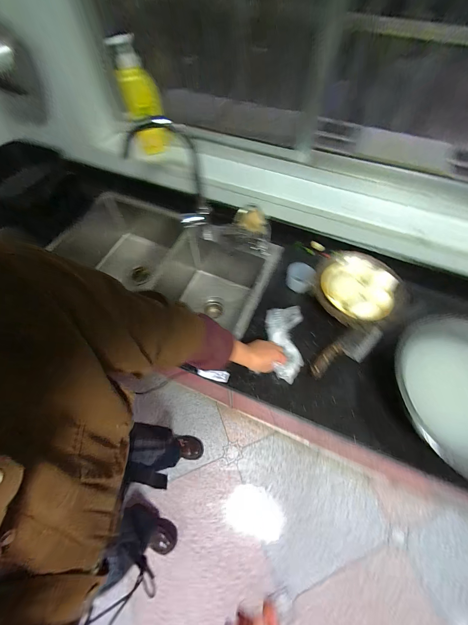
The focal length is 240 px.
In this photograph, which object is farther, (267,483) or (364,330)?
(267,483)

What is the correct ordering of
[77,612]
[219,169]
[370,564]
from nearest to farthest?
[77,612]
[219,169]
[370,564]

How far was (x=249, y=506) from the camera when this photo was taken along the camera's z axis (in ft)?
3.513

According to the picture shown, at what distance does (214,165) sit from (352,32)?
53.6cm

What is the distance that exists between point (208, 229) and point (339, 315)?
0.496 meters

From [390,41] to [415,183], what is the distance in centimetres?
52.2

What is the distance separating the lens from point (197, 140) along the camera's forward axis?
81.2 cm

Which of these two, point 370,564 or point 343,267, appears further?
point 370,564

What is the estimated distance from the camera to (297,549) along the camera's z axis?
38.81 inches

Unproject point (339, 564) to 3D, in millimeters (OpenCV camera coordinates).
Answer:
(419, 1001, 957)

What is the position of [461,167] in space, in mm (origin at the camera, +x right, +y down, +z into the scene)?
(755, -481, 798)

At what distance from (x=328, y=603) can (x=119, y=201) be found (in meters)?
1.739

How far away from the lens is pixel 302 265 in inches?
27.78

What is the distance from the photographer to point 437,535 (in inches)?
40.43

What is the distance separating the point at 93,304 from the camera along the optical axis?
0.234 m

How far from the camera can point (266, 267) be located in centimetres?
77.3

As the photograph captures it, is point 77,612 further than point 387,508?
No

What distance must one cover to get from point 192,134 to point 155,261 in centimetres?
47.3

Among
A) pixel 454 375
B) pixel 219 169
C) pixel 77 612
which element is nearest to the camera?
pixel 77 612

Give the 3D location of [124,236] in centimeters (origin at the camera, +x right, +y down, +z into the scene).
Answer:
(-47.9, -33.0, 105.0)

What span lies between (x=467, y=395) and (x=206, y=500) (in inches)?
41.96

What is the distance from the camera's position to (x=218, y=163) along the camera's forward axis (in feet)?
2.768

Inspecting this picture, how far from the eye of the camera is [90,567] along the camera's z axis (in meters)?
0.221
